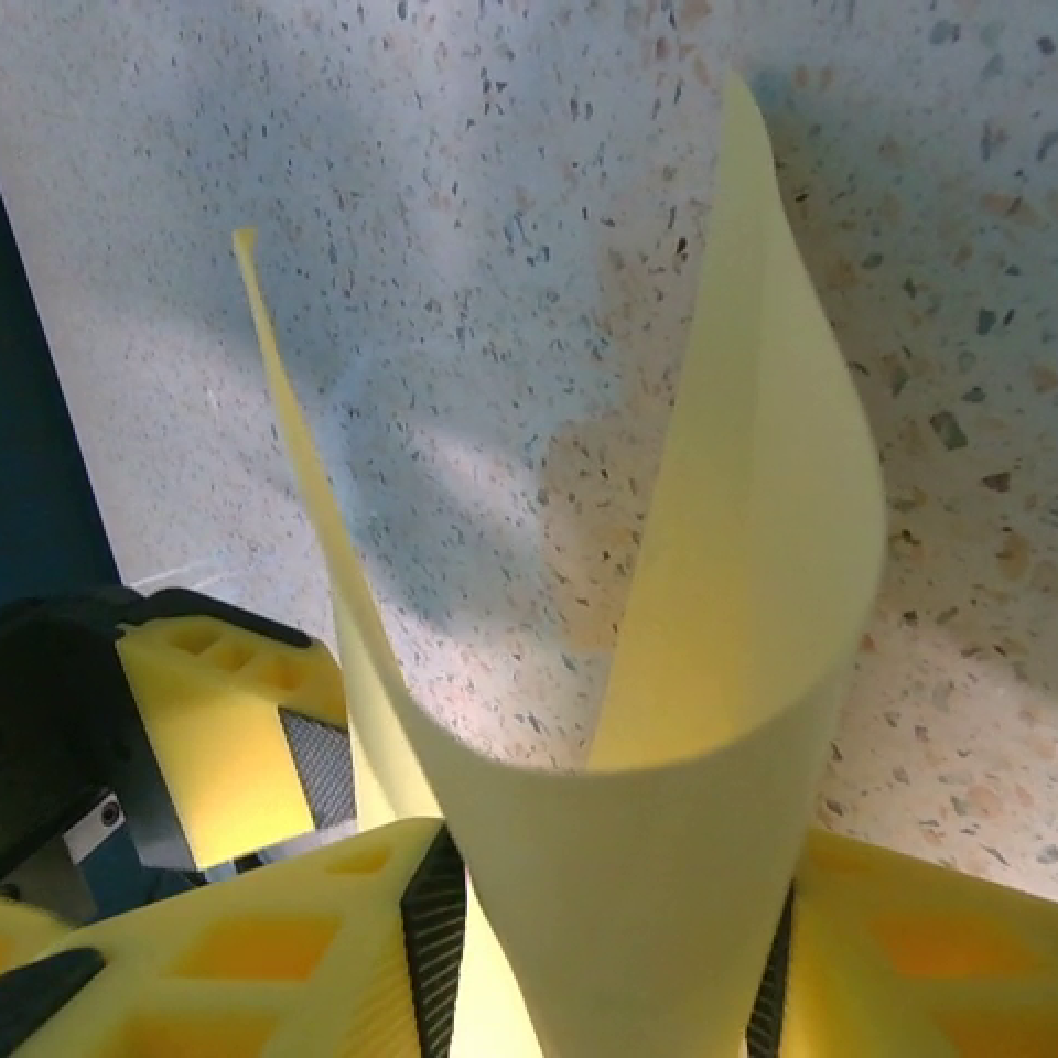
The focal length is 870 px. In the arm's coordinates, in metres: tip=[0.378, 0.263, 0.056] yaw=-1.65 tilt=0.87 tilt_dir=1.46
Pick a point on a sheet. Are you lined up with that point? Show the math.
Sheet: pixel (737, 576)
Spot straight below the gripper: (595, 858)
Gap right in the picture ≈ -0.019 m, ignoring height (the point only appears right of the landing spot because of the viewpoint)
Gap up in the picture ≈ 0.013 m
Picture right, in the arm's axes = (cos(yaw), sin(yaw)) = (cos(-1.65), sin(-1.65)) = (-0.079, -0.997)
Picture up, in the arm's axes = (-sin(yaw), cos(yaw)) = (0.997, -0.079)
Move = gap right × picture right + gap up × picture up = -0.019 × (-0.079, -0.997) + 0.013 × (0.997, -0.079) = (0.014, 0.018) m
Target = tip + move = (0.378, 0.263) + (0.014, 0.018) = (0.392, 0.281) m
Distance to move = √(0.014² + 0.018²) = 0.023 m
Lined up (within 0.02 m)? 0.023 ≥ 0.02, so no
